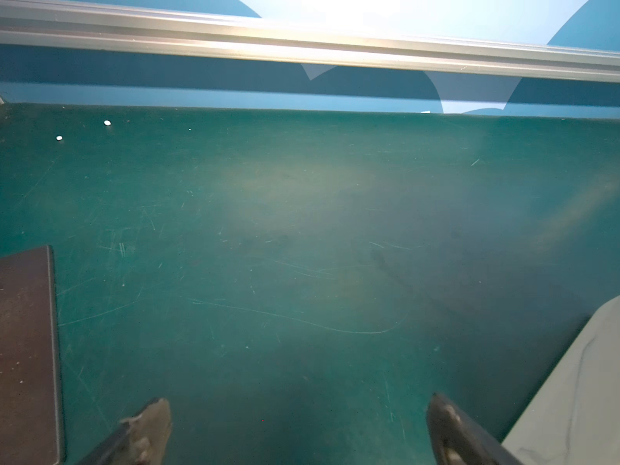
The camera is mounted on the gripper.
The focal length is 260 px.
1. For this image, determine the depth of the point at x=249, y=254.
Around 8.1 in
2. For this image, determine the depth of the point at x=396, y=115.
Around 15.8 in
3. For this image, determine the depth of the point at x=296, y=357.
Around 6.2 in
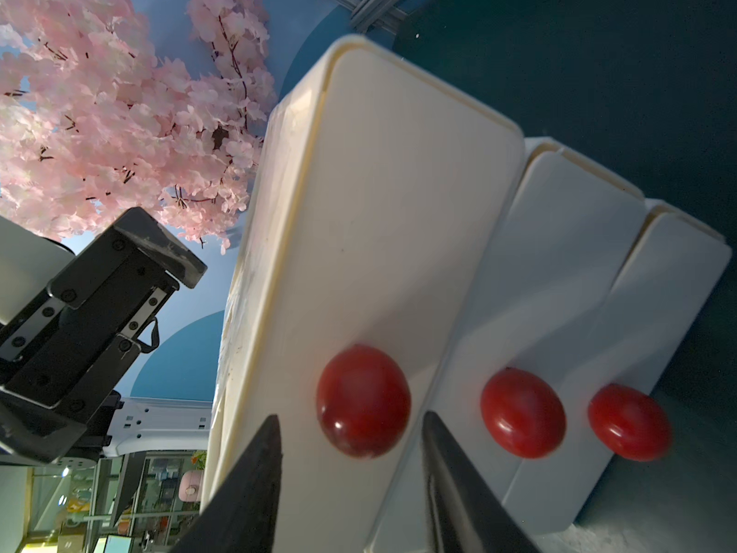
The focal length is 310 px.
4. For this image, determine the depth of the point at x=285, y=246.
Around 3.5 in
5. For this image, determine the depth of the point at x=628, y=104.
Around 9.0 in
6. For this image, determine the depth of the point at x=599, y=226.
Around 5.1 in
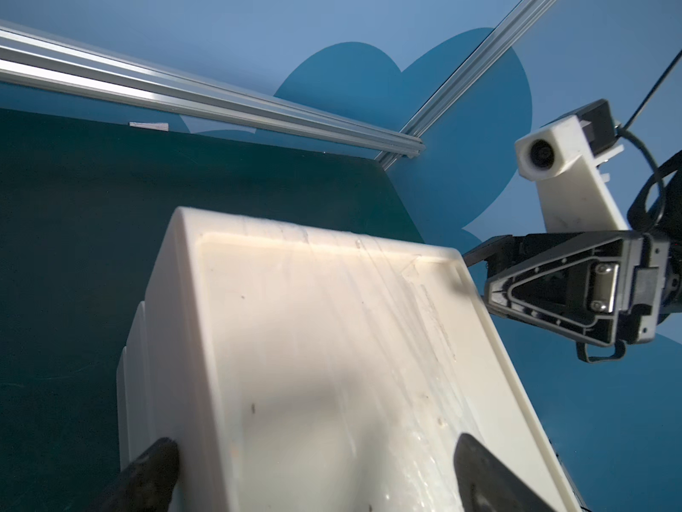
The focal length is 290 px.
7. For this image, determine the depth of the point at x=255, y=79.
Around 16.2 in
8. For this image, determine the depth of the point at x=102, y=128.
Around 12.4 in
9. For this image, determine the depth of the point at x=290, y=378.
Around 4.3 in
